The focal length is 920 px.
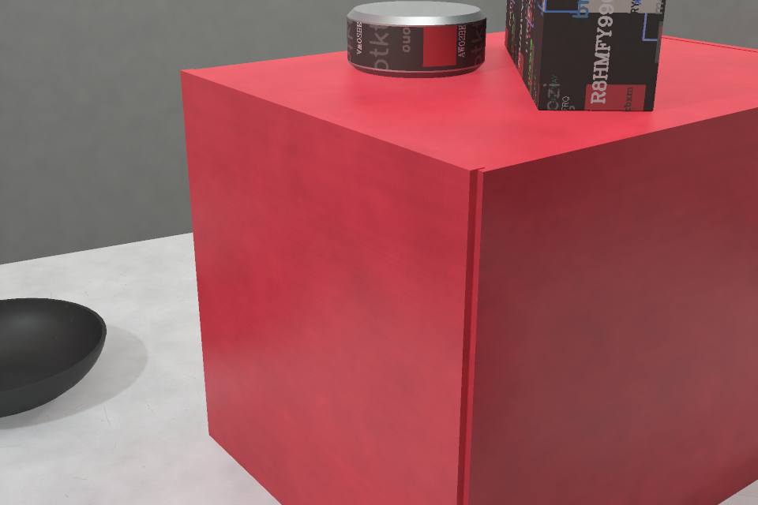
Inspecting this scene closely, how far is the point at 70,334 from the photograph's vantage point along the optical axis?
0.754 metres

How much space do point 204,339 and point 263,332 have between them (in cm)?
9.1

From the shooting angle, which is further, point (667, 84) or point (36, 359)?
point (36, 359)

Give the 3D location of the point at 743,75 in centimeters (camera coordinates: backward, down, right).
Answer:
(-54.9, -10.6, 21.7)

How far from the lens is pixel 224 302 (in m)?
0.582

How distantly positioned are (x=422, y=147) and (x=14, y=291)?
616 mm

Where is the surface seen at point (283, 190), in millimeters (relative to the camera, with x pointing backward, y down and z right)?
(-488, -33, -50)

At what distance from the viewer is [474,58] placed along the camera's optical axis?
0.547 metres

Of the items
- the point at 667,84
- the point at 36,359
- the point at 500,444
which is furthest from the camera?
the point at 36,359

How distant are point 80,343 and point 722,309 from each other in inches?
19.36

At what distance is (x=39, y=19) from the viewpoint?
2.889 metres

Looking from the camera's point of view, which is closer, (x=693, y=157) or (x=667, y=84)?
(x=693, y=157)

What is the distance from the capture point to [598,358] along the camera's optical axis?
45.2cm

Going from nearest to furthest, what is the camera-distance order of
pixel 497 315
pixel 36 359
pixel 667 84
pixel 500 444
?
pixel 497 315, pixel 500 444, pixel 667 84, pixel 36 359

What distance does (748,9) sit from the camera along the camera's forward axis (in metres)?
3.673

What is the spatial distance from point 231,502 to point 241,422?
0.167 feet

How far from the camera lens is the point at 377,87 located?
51.5 centimetres

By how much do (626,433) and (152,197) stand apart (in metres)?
2.880

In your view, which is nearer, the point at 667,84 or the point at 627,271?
the point at 627,271

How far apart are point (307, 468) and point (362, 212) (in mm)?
184

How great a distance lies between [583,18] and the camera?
0.444m

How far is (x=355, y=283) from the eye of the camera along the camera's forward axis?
452 mm

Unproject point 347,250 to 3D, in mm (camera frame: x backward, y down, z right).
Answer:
(-451, -1, -16)
